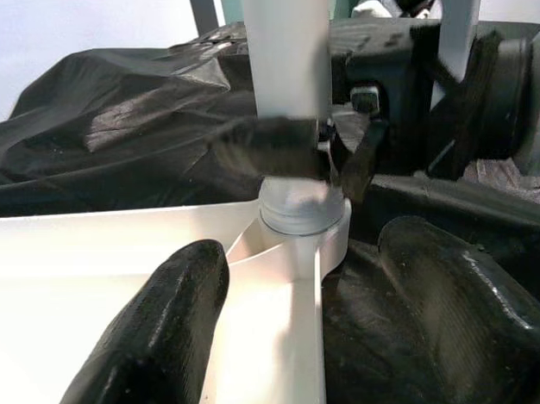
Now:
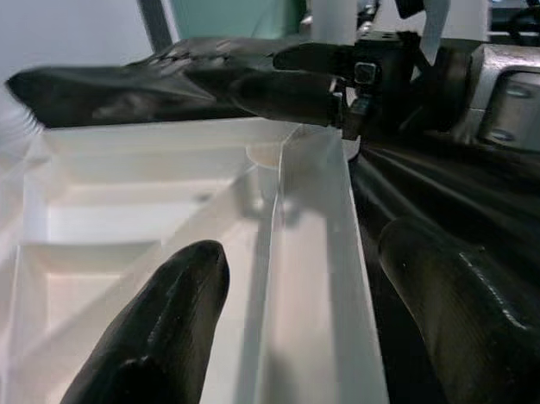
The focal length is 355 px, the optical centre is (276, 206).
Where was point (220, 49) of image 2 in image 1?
hidden
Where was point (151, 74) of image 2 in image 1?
[190, 56]
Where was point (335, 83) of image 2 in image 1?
moved
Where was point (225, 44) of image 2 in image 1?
hidden
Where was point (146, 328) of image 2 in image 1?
on the gripper
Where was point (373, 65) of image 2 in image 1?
moved
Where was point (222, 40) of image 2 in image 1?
hidden
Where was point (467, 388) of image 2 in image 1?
on the gripper
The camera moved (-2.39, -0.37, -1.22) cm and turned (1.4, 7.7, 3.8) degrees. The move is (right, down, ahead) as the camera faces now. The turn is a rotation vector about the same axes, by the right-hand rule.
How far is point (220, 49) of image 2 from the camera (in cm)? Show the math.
In image 1: hidden, so can't triangulate
Depth by eye ≈ 53.6 cm
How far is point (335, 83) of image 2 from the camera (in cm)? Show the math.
In image 1: it moved, so can't triangulate
Depth by eye ≈ 21.3 cm
